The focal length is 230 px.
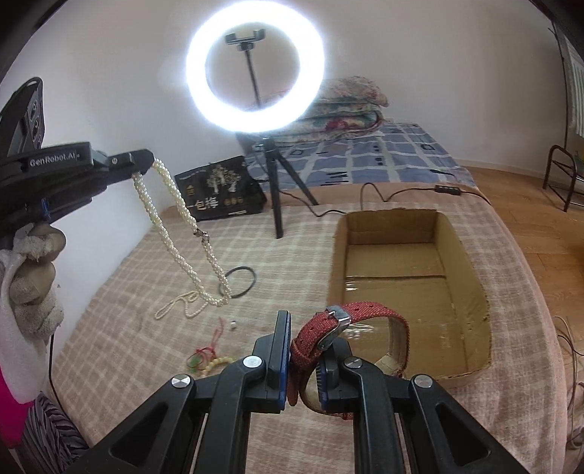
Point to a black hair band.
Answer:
(239, 283)

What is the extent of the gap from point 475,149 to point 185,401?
1.93 meters

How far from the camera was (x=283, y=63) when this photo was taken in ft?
4.04

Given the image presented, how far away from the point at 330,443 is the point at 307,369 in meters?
0.17

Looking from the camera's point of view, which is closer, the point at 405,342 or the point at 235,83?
the point at 405,342

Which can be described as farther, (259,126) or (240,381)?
(259,126)

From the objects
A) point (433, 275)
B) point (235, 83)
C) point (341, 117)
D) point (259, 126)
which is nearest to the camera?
point (433, 275)

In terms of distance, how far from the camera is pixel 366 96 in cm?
87.1

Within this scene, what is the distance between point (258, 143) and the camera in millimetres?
1191

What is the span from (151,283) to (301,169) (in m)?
0.61

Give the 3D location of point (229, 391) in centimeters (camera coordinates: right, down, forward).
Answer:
(-1.9, 4.6, 5.7)

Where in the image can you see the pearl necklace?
(180, 201)

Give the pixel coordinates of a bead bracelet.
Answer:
(217, 362)

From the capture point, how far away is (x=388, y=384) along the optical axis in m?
0.06

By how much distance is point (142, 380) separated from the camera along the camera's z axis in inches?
9.86

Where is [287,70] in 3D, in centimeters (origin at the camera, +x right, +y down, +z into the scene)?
(-3.9, -112.1, 125.9)

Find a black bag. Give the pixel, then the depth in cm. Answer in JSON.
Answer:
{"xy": [220, 194], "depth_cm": 56.7}

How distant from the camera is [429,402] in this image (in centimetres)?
4.7

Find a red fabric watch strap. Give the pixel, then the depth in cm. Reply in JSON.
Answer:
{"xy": [356, 315], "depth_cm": 8.4}

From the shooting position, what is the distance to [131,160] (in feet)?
0.47

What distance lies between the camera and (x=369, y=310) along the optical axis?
0.09 meters

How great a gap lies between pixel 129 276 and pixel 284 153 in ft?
2.72

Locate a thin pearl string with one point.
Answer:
(176, 301)
